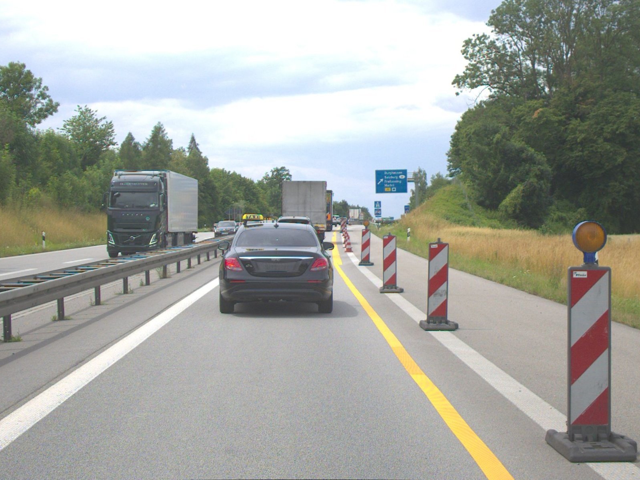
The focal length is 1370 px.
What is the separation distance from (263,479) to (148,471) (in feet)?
2.41

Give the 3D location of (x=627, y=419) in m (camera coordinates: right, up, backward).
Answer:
(2.39, -1.39, -10.71)

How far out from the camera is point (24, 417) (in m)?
10.6

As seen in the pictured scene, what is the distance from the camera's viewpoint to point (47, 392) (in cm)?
1194

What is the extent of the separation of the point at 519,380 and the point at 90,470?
18.9 ft

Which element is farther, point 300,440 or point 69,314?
point 69,314

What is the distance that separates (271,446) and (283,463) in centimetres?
55

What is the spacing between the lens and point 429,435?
9.86 m

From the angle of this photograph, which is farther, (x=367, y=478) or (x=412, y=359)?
(x=412, y=359)

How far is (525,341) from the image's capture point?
17.2 m

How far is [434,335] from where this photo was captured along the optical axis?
712 inches

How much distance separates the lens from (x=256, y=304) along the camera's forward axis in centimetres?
2086

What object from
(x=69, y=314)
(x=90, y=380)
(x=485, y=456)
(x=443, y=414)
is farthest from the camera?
(x=69, y=314)

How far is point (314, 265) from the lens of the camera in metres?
20.5

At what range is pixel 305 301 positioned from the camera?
2063cm

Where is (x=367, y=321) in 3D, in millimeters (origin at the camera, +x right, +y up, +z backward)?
(696, -1193, -20285)

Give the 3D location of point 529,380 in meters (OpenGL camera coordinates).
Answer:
(1.99, -1.33, -13.08)

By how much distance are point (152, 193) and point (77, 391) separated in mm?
52573

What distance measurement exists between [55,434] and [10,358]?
6522 millimetres

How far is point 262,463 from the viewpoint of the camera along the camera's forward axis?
859cm

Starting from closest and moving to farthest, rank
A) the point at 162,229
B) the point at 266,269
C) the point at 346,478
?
1. the point at 346,478
2. the point at 266,269
3. the point at 162,229

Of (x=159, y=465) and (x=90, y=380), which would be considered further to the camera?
(x=90, y=380)

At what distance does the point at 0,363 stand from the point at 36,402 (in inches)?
164
